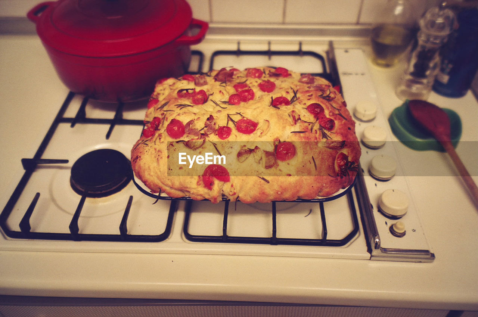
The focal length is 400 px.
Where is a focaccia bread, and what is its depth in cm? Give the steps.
Pixel: (247, 137)
Edge pixels: (138, 139), (356, 137)
Apparent size = √((356 - 138)² + (139 - 137)²) = 218 px
Actual size ≈ 30.5 cm
Distance = focal length · actual size / apparent size = 400 · 30.5 / 218 = 56.0 cm
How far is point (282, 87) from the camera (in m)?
0.617
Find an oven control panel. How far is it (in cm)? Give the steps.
Pixel: (382, 165)
Edge pixels: (347, 49), (409, 260)
Apparent size = √((409 - 347)² + (260 - 49)²) = 220 px
Actual size ≈ 32.4 cm
Distance = focal length · actual size / apparent size = 400 · 32.4 / 220 = 58.9 cm
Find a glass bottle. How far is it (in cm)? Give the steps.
Pixel: (426, 54)
Edge pixels: (409, 99), (444, 2)
Apparent size = √((444 - 409)² + (99 - 2)²) = 103 px
Actual size ≈ 18.0 cm
Distance = focal length · actual size / apparent size = 400 · 18.0 / 103 = 69.9 cm
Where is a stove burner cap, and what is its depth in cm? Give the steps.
Pixel: (100, 173)
Edge pixels: (70, 182), (130, 165)
Apparent size = √((130 - 70)² + (182 - 165)²) = 62 px
Actual size ≈ 9.3 cm
Distance = focal length · actual size / apparent size = 400 · 9.3 / 62 = 60.0 cm
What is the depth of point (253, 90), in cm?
61.5
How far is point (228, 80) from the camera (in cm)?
63.8
